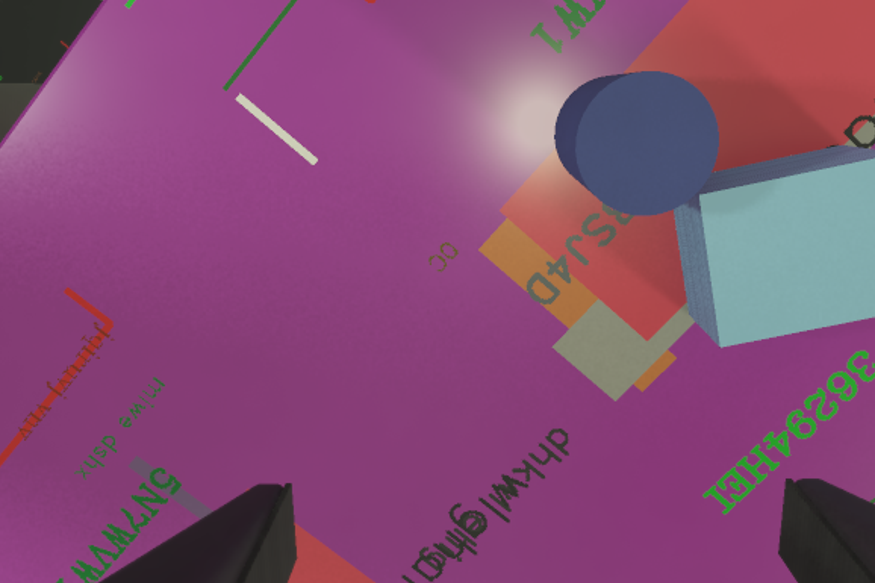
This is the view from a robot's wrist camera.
Operator: What depth does the camera see the cylinder at?
Robot: around 192 mm
Operator: how far forward must the claw go to be level with the block
Robot: around 111 mm
Operator: In the left-right direction, how far is point column 168, row 289 from the fingers?
Robot: left: 123 mm
Operator: Estimate how much forward motion is left before the fingertips draw level with point column 44, row 206.
Robot: around 145 mm
Operator: What distance is point column 597, row 488 from the robot's fingertips?
Robot: around 172 mm
Operator: Vertical misalignment, gripper frame, to the block: how much and which way?
Robot: up: 24 mm
